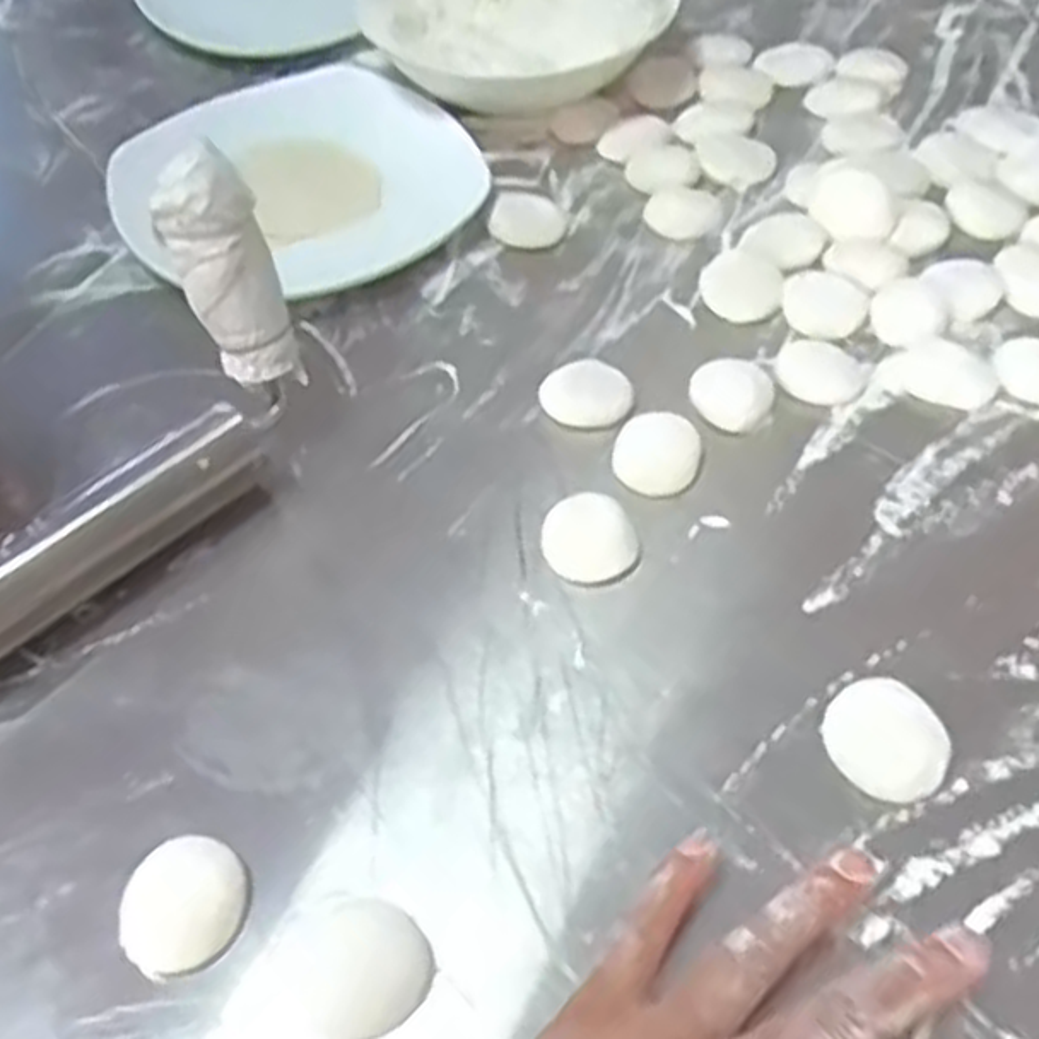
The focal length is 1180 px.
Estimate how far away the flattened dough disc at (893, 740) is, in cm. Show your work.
Edges: (822, 740), (951, 740)
Physical span: about 4.3 cm
Apparent span = 951 - 822 = 129 px
Depth = focal length * physical span / apparent span = 1180 * 4.3 / 129 = 39.3 cm
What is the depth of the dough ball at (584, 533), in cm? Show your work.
Edges: (539, 541), (639, 541)
Physical span: about 3.9 cm
Apparent span = 639 - 539 = 100 px
Depth = focal length * physical span / apparent span = 1180 * 3.9 / 100 = 46.0 cm
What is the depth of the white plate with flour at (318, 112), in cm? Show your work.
Edges: (122, 239), (469, 131)
Physical span: about 18.8 cm
Apparent span = sqrt((469 - 122)^2 + (239 - 131)^2) = 363 px
Depth = focal length * physical span / apparent span = 1180 * 18.8 / 363 = 61.1 cm
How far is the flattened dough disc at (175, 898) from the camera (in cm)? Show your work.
Edges: (182, 835), (182, 976)
Physical span: about 4.5 cm
Apparent span = 976 - 835 = 141 px
Depth = focal length * physical span / apparent span = 1180 * 4.5 / 141 = 37.7 cm
